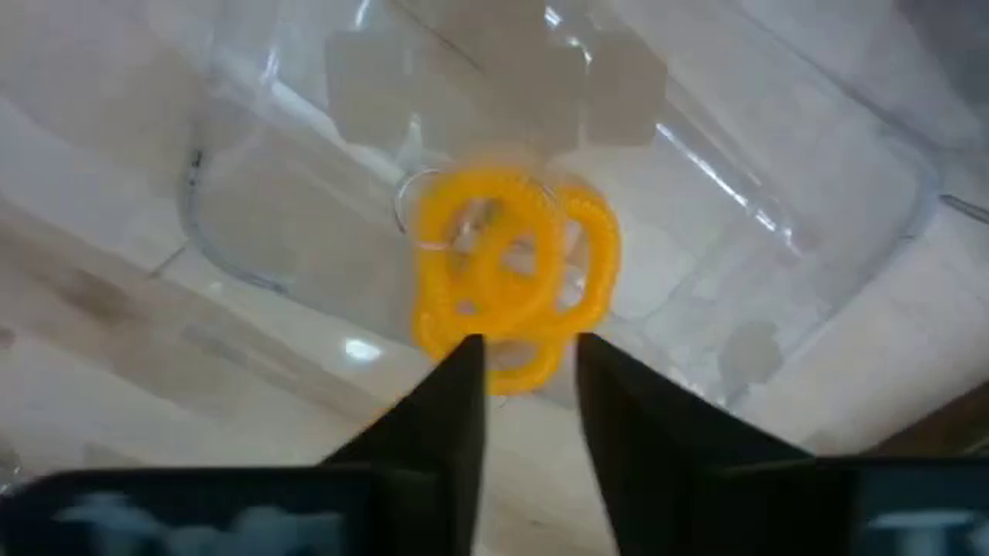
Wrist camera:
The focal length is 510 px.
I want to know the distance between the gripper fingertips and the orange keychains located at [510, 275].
around 64 mm
